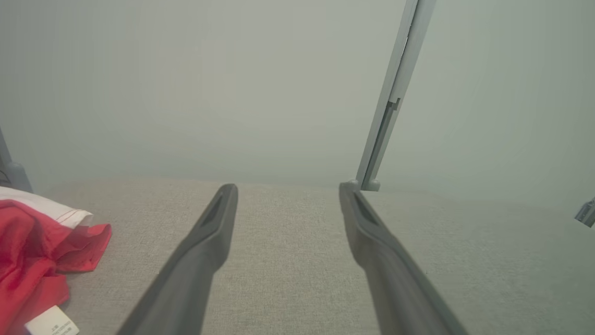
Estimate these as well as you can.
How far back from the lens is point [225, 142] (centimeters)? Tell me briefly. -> 69.1cm.
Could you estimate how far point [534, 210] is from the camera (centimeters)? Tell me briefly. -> 54.9cm from the camera.
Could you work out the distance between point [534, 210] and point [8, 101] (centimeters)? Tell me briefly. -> 122.1cm or so.
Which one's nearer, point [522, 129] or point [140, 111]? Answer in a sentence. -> It looks like point [140, 111] is nearer.
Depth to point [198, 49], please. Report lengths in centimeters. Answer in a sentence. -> I'd estimate 58.3cm.
